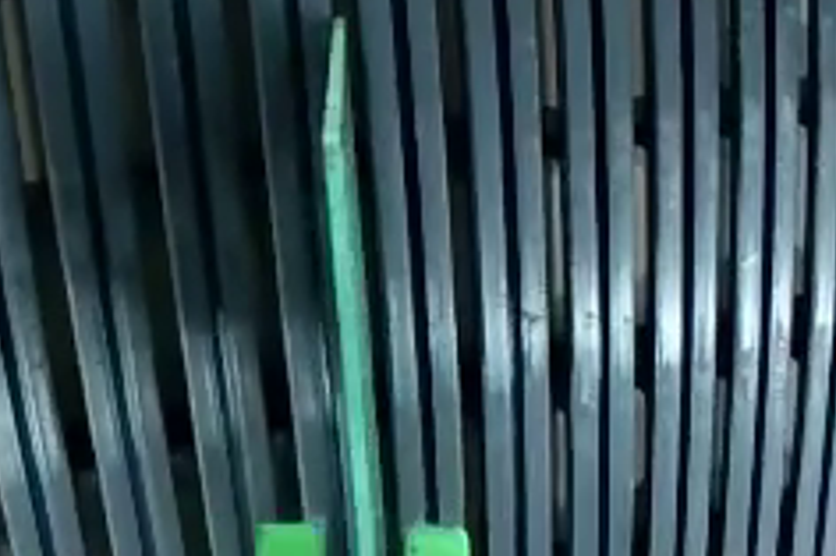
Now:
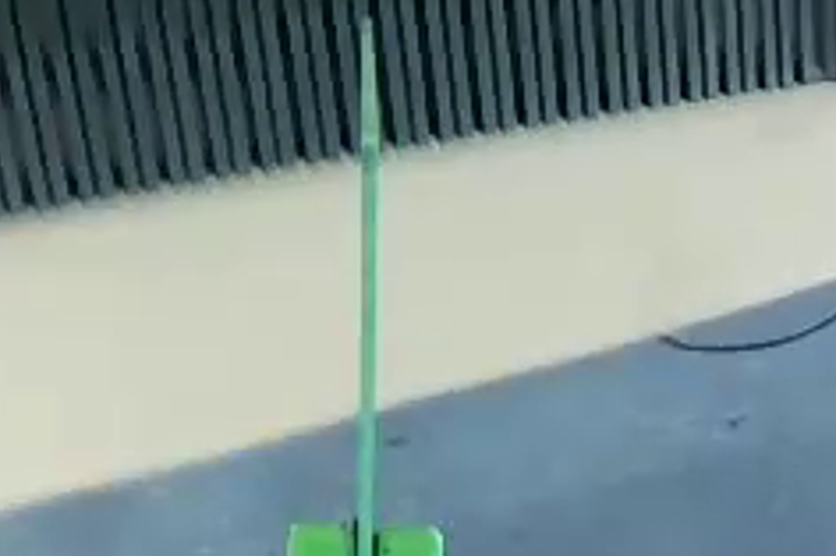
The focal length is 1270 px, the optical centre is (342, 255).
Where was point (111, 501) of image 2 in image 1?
out of view
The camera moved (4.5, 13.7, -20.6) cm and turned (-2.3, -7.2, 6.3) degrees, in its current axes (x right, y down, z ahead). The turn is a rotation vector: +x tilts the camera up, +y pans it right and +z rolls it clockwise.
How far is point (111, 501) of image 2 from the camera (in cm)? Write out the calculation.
Match in image 1: out of view, so can't triangulate
Estimated depth ≈ 147.5 cm
